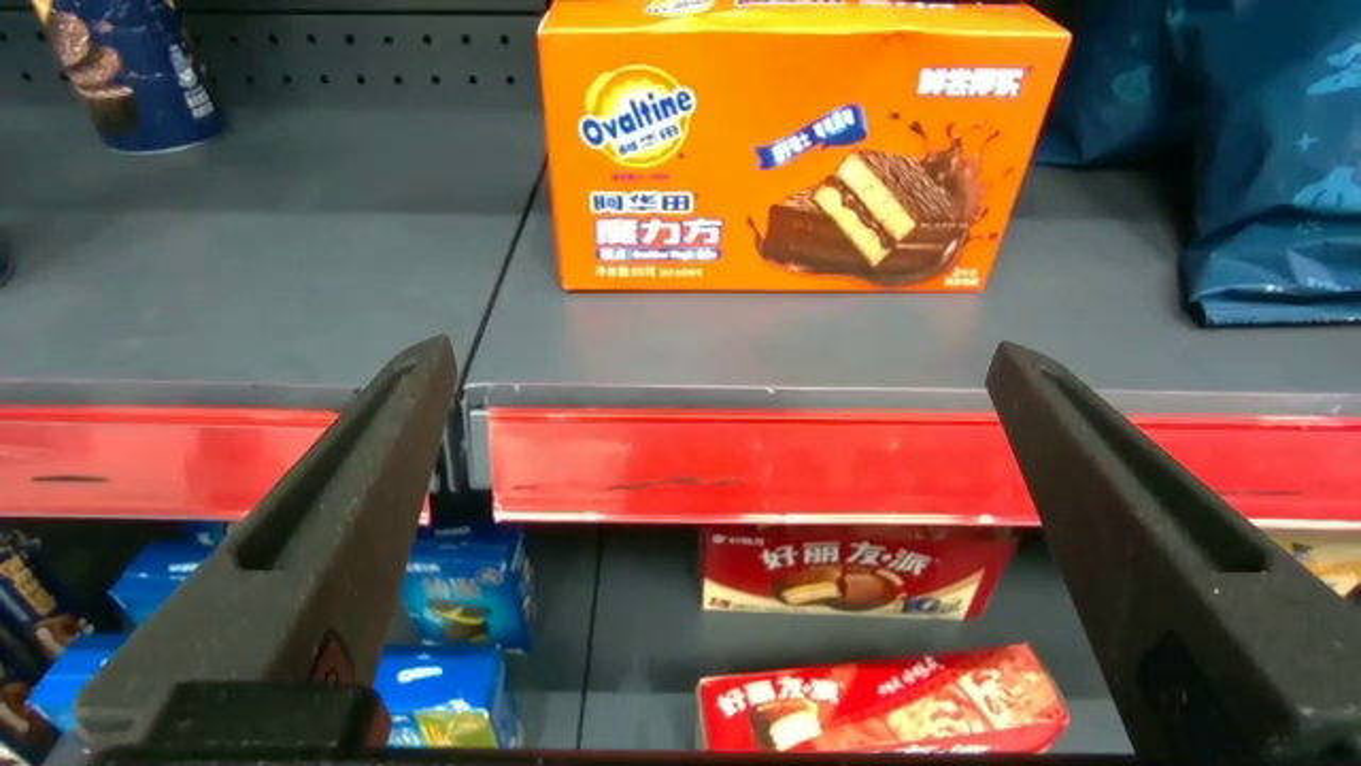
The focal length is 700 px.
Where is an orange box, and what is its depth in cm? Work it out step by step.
Pixel: (792, 137)
Edges: (547, 145), (1032, 145)
Size in the image = 1032 − 547 = 485 px
True size ≈ 18.3 cm
Depth = focal length × true size ÷ size in the image = 700 × 18.3 ÷ 485 = 26.4 cm
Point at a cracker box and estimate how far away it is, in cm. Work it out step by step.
Pixel: (811, 571)
Edges: (702, 568), (999, 574)
Size in the image = √((999 − 702)² + (574 − 568)²) = 297 px
True size ≈ 25.9 cm
Depth = focal length × true size ÷ size in the image = 700 × 25.9 ÷ 297 = 61.0 cm
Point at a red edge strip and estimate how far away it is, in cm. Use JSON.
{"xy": [641, 467], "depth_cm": 25.1}
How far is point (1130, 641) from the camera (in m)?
0.085
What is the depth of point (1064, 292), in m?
0.307
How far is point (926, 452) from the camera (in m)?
0.249
